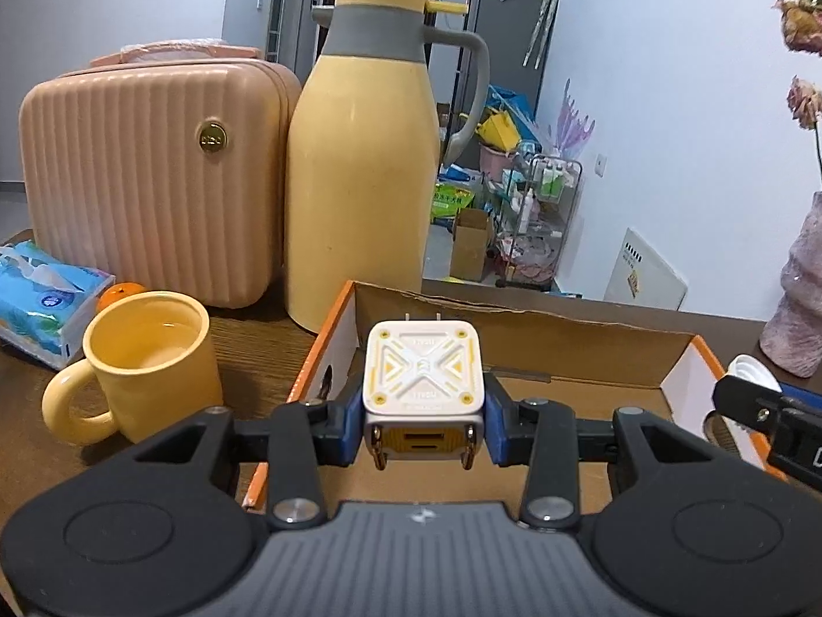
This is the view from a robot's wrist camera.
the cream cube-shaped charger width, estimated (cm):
4
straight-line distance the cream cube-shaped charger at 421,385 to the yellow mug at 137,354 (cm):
27
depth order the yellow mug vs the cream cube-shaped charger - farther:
yellow mug
